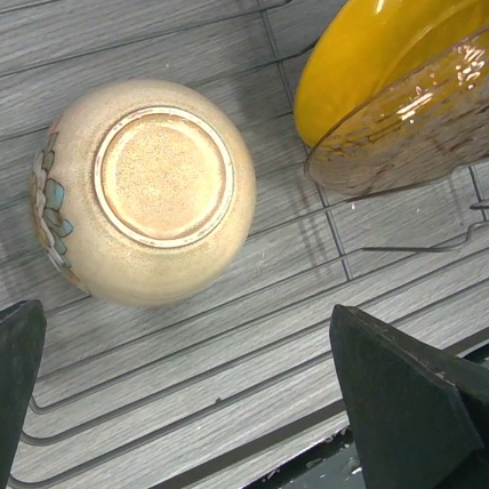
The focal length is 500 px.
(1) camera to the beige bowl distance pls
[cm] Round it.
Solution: 20
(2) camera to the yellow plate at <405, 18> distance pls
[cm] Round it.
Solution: 21
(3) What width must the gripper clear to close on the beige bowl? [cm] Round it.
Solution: 10
